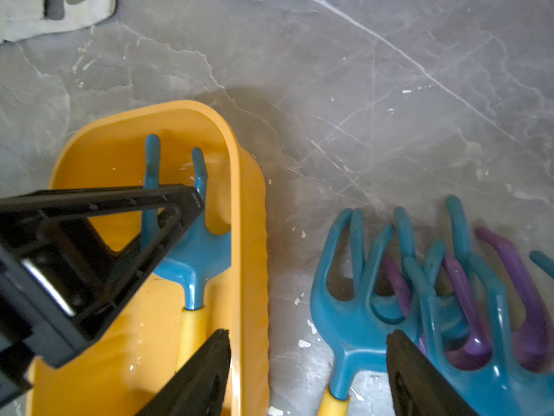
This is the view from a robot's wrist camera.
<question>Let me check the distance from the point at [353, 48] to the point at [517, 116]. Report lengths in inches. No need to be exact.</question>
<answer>A straight line from the point at [353, 48] to the point at [517, 116] would be 5 in long.</answer>
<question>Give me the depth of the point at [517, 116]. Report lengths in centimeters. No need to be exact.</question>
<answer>In camera coordinates, the point at [517, 116] has a depth of 14 cm.</answer>
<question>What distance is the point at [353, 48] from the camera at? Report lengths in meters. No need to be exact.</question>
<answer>In this image, the depth of the point at [353, 48] is roughly 0.19 m.</answer>
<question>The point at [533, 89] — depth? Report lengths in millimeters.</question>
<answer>The point at [533, 89] lies at roughly 142 mm from the camera.</answer>
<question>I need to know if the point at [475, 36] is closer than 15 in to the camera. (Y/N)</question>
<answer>Y</answer>
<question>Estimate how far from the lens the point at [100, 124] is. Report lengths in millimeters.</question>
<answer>The z-distance from the camera to the point at [100, 124] is 187 mm.</answer>
